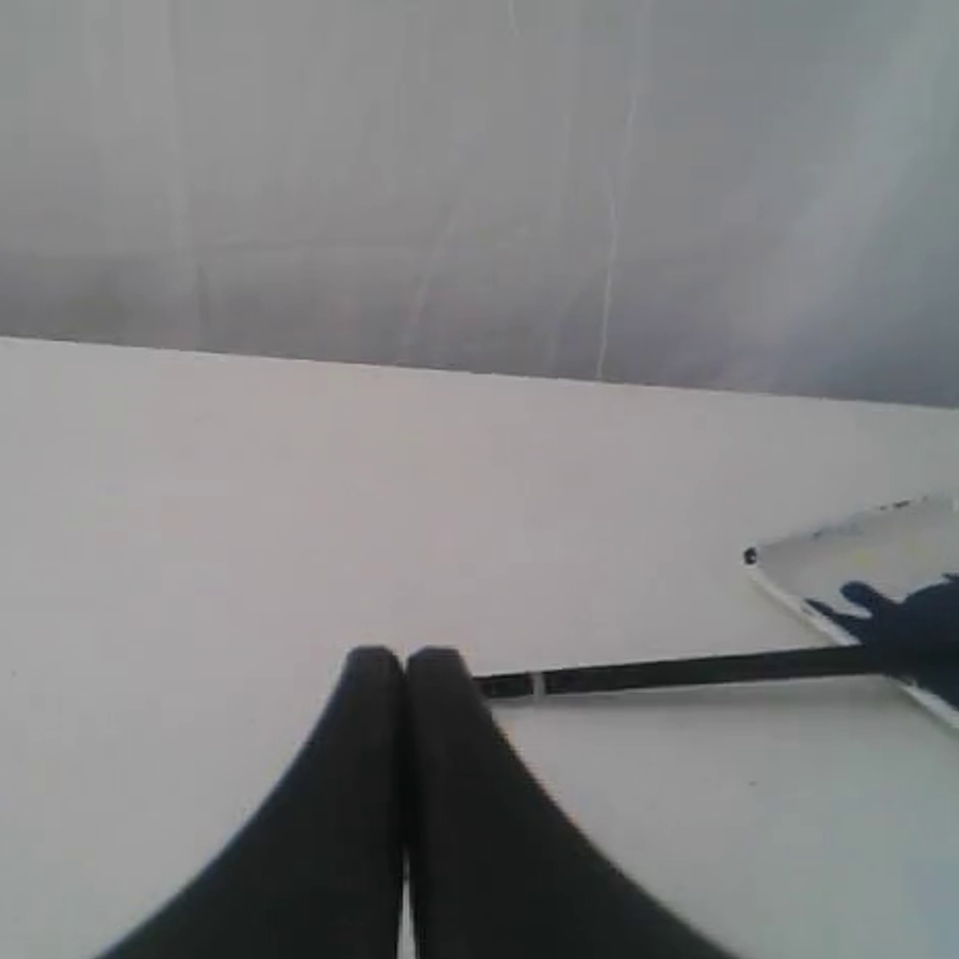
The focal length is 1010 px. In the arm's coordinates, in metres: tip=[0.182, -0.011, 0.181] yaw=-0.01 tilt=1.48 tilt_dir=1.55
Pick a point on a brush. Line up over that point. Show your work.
Brush: pixel (681, 670)
Where the gripper would land: below the picture
Gap right in the picture ≈ 0.142 m
Gap up in the picture ≈ 0.250 m
Picture right, in the arm's axes = (cos(yaw), sin(yaw)) = (cos(-0.01), sin(-0.01)) = (1.000, -0.010)
Picture up, in the arm's axes = (-sin(yaw), cos(yaw)) = (0.010, 1.000)
Move = gap right × picture right + gap up × picture up = 0.142 × (1.000, -0.010) + 0.250 × (0.010, 1.000) = (0.144, 0.249) m
Goal = tip + move = (0.182, -0.011) + (0.144, 0.249) = (0.326, 0.238) m
Length of the move = √(0.144² + 0.249²) = 0.288 m
Lined up already (within 0.02 m)? 0.288 ≥ 0.02, so no
